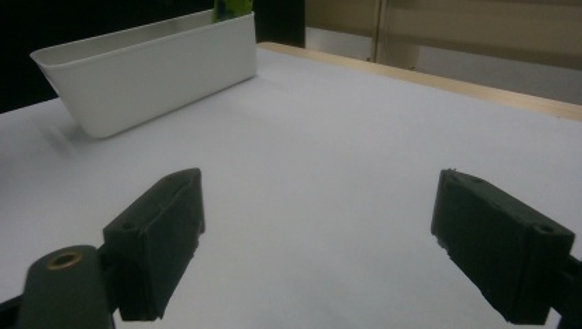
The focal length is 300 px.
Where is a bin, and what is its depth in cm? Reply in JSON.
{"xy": [150, 67], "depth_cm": 36.1}
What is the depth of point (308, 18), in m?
1.900
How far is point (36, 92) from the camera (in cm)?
79.5
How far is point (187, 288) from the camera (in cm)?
20.1
